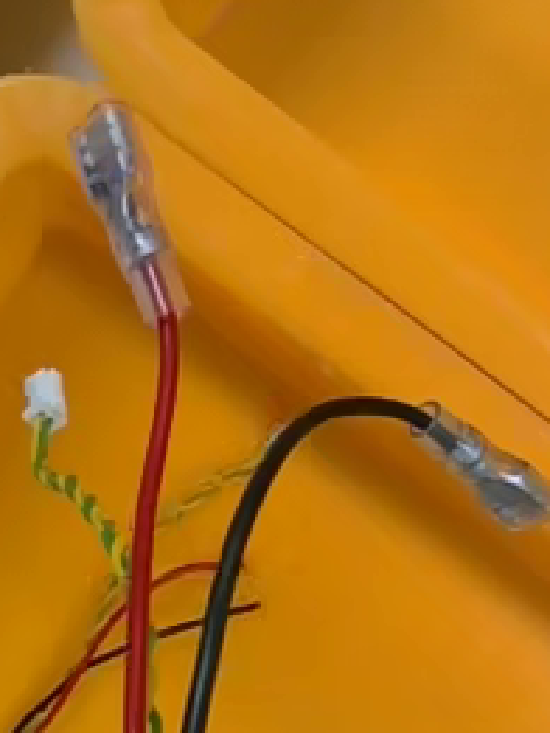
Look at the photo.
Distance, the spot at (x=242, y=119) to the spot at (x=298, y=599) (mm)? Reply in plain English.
From the spot at (x=242, y=119) to the spot at (x=298, y=599) it is 121 millimetres.

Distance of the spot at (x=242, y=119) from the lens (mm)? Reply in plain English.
The z-distance from the camera to the spot at (x=242, y=119) is 207 millimetres.

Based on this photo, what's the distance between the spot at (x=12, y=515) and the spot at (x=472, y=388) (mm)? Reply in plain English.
The 3D distance between the spot at (x=12, y=515) and the spot at (x=472, y=388) comes to 118 millimetres.

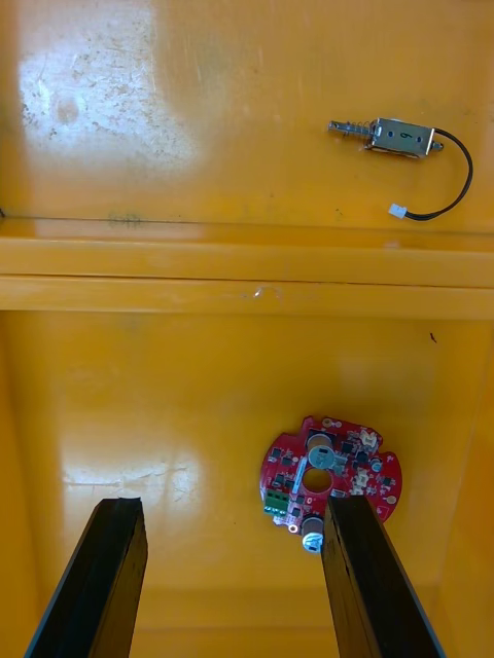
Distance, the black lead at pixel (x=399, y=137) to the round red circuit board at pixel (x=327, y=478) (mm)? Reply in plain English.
From the black lead at pixel (x=399, y=137) to the round red circuit board at pixel (x=327, y=478) it is 211 millimetres.

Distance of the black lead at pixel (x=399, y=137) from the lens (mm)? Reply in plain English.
The z-distance from the camera to the black lead at pixel (x=399, y=137) is 203 millimetres.

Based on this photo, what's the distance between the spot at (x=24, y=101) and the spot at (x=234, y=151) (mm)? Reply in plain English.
The 3D distance between the spot at (x=24, y=101) and the spot at (x=234, y=151) comes to 112 millimetres.

